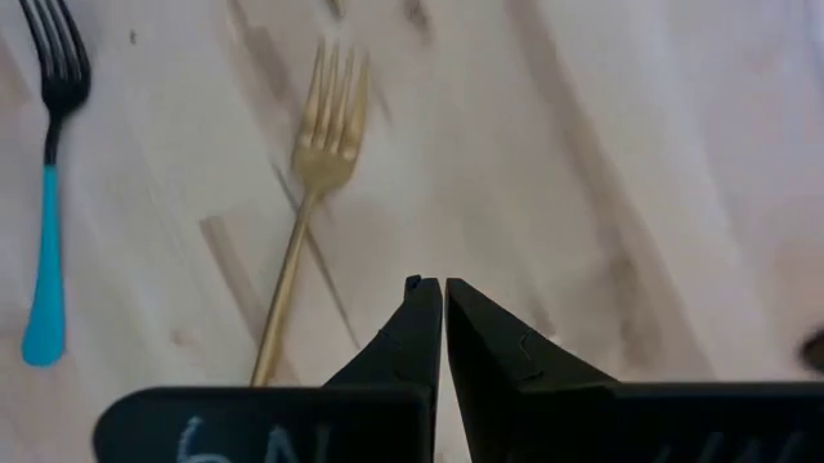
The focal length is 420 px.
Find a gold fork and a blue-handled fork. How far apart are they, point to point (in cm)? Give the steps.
Gold fork: pixel (309, 167), depth ≈ 18.3 cm
Blue-handled fork: pixel (48, 220), depth ≈ 19.0 cm
Difference across the image ≈ 12.5 cm
Depth difference = 19.0 − 18.3 = 0.7 cm
Distance = √(difference across the image² + depth difference²) = √(12.5² + 0.7²) = 12.5 cm
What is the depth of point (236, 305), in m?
0.193
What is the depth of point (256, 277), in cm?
19.1
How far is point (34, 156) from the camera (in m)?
0.188
